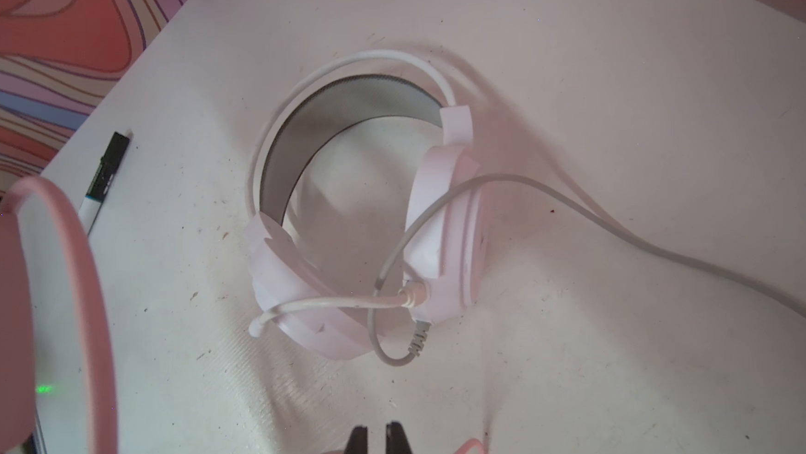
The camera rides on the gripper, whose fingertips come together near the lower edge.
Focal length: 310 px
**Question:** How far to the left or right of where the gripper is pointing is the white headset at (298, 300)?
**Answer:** 33 mm left.

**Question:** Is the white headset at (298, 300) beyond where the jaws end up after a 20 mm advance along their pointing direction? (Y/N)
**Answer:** Y.

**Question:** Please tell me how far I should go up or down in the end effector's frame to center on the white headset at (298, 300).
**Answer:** 13 mm up.

